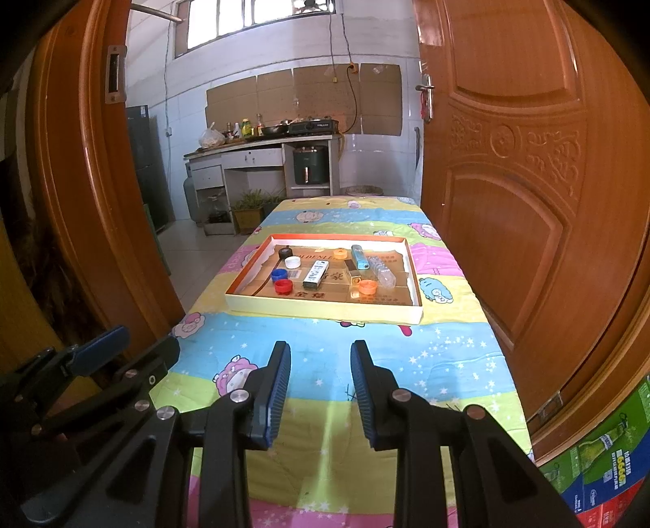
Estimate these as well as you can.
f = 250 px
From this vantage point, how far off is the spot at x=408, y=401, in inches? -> roughly 2.8 inches
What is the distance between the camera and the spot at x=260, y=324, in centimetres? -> roughly 36.4 centimetres
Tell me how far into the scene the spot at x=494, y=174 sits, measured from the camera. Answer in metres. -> roughly 0.509 metres
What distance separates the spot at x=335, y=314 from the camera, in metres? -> roughly 0.355 metres
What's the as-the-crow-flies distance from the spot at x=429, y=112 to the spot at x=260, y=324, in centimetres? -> roughly 91.0 centimetres
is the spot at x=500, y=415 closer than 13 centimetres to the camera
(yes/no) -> no
